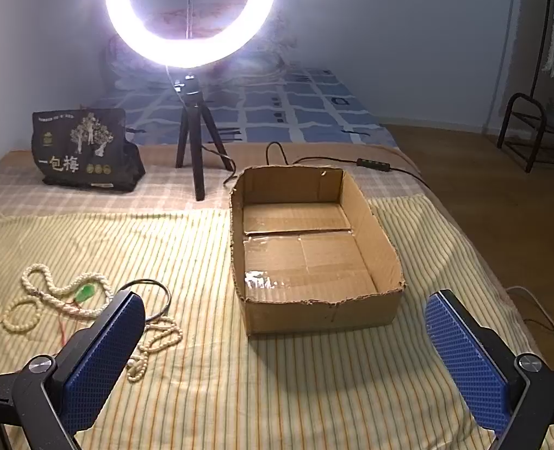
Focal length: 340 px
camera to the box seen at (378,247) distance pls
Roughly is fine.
Depth: 39 centimeters.

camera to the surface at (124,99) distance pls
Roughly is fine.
Depth: 107 centimeters.

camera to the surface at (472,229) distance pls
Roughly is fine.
Depth: 106 centimeters.

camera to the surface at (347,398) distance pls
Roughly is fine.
Depth: 28 centimeters.

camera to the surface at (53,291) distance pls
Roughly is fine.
Depth: 35 centimeters.

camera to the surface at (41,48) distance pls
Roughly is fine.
Depth: 69 centimeters.

